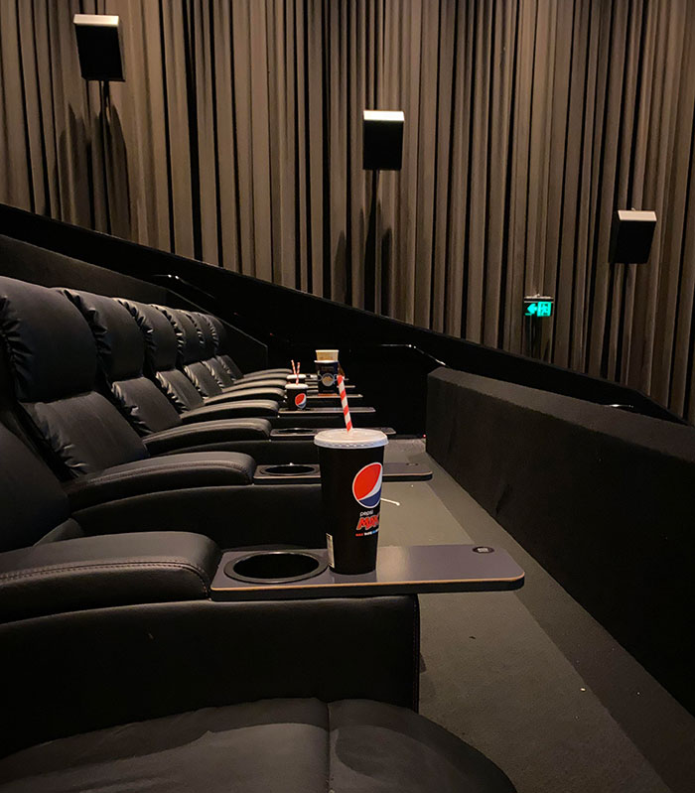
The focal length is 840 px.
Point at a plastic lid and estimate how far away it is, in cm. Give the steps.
Position in the image: (350, 439)
Opposite edges: (314, 439), (387, 438)
Apparent size = sqrt((387 - 314)**2 + (439 - 438)**2) = 73 px
True size ~ 8.6 cm
Distance from the camera = focal length * true size / apparent size = 840 * 8.6 / 73 = 99.0 cm
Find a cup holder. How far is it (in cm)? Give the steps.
Position in the image: (275, 567)
Opposite edges: (224, 570), (327, 564)
Apparent size = sqrt((327 - 224)**2 + (570 - 564)**2) = 103 px
True size ~ 12.7 cm
Distance from the camera = focal length * true size / apparent size = 840 * 12.7 / 103 = 103.6 cm
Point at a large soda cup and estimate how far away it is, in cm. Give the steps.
Position in the image: (351, 495)
Opposite edges: (350, 430), (352, 573)
Apparent size = sqrt((352 - 350)**2 + (573 - 430)**2) = 143 px
True size ~ 16.7 cm
Distance from the camera = focal length * true size / apparent size = 840 * 16.7 / 143 = 98.1 cm
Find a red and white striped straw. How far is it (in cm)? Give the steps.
Position in the image: (345, 402)
Opposite edges: (339, 374), (348, 431)
Apparent size = sqrt((348 - 339)**2 + (431 - 374)**2) = 58 px
True size ~ 8.3 cm
Distance from the camera = focal length * true size / apparent size = 840 * 8.3 / 58 = 120.2 cm
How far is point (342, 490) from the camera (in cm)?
99.3
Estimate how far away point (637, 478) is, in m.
1.543
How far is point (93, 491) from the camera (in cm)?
149.8
